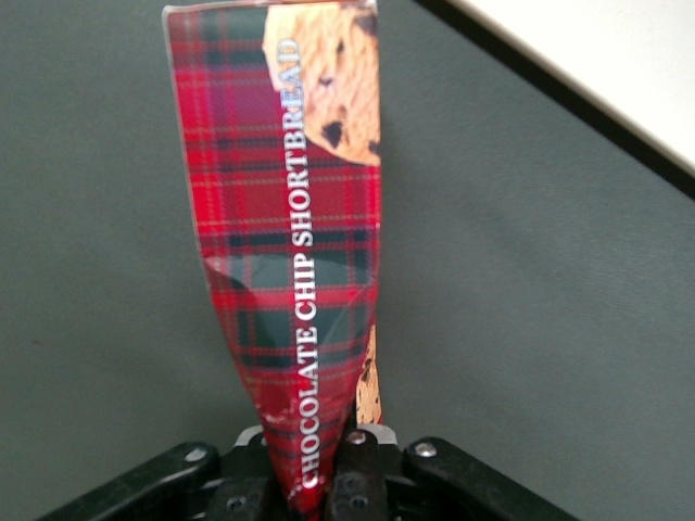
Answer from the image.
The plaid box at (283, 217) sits 8.0 cm from the camera.
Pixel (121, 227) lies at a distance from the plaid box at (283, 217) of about 12.1 cm.
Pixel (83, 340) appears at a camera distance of 17.9 cm.
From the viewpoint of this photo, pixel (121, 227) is 17.0 cm away.
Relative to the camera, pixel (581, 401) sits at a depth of 19.3 cm.
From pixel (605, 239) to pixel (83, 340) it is 22.7 cm.
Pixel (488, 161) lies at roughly 17.0 cm from the camera.
